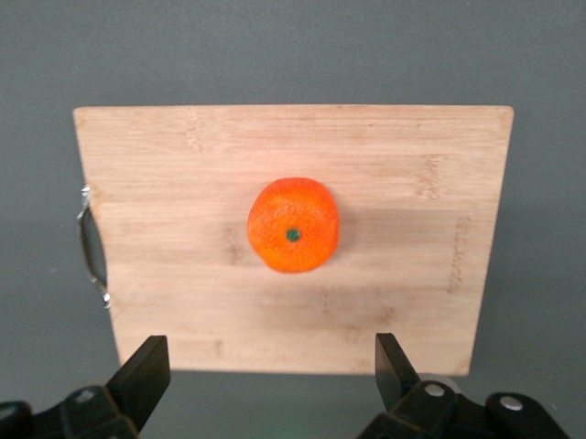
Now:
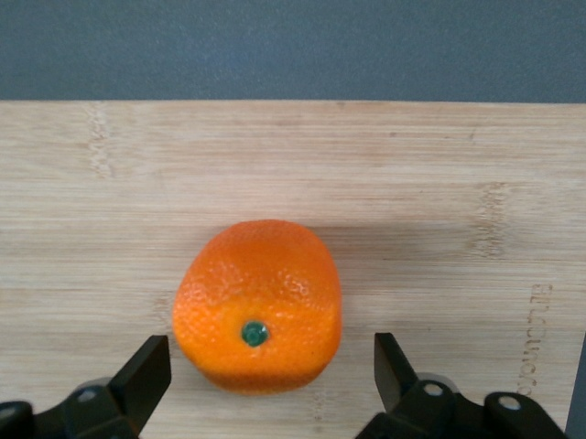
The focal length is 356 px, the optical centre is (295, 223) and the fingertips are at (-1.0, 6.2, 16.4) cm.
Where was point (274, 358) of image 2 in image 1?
[303, 247]
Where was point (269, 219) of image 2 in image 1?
[296, 177]
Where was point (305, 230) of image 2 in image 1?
[318, 184]
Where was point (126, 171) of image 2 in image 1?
[209, 148]
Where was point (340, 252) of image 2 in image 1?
[338, 197]
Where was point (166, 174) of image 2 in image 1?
[233, 150]
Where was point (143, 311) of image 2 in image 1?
[216, 236]
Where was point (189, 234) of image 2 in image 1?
[246, 187]
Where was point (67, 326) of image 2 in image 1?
[169, 245]
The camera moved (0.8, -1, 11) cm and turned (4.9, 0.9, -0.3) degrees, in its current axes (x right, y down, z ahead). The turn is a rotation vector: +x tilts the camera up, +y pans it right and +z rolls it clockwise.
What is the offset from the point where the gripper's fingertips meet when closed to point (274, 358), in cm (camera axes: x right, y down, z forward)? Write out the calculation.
Same point in image 1: (303, 247)
Lens distortion: small
Corrected for the turn = (303, 247) rotated by (-4.9, -0.9, 0.3) degrees = (297, 278)
Shift in y = 278 - 358 = -80 px
Pixels from centre = 278 - 223 = 55 px
Depth = (focal length × move down - pixels from centre × move ahead) / shift = (356 × (-1) - 55 × 11) / (-80) = (-356 - 605) / (-80) = -961 / (-80) = 12.0 cm
Right of the camera = (x - centre x) × depth / focal length = (274 - 295) × 12.0 / 356 = -0.7 cm
Down from the camera = (y - centre y) × depth / focal length = (358 - 223) × 12.0 / 356 = 4.6 cm
Offset = (right, down, depth) - fingertips = (-0.7, 4.6, 12.0) - (-1.0, 6.2, 16.4) = (0.3, -1.6, -4.4) cm
Between the fingers? no
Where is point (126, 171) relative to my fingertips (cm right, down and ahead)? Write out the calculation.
Same point in image 1: (209, 148)
Lens distortion: small
Corrected for the turn = (209, 148) rotated by (-4.9, -0.9, 0.3) degrees = (205, 179)
Shift in x = 205 - 126 = 79 px
Pixels from centre = 205 - 295 = -90 px
Depth = (focal length × move right - pixels from centre × move ahead) / shift = (356 × 0.8 - (-90) × 11) / 79 = (284.8 - (-990)) / 79 = 1274.8 / 79 = 16.1 cm
Right of the camera = (x - centre x) × depth / focal length = (126 - 295) × 16.1 / 356 = -7.6 cm
Down from the camera = (y - centre y) × depth / focal length = (171 - 223) × 16.1 / 356 = -2.4 cm
Offset = (right, down, depth) - fingertips = (-7.6, -2.4, 16.1) - (-1.0, 6.2, 16.4) = (-6.6, -8.6, -0.3) cm
Between the fingers? no
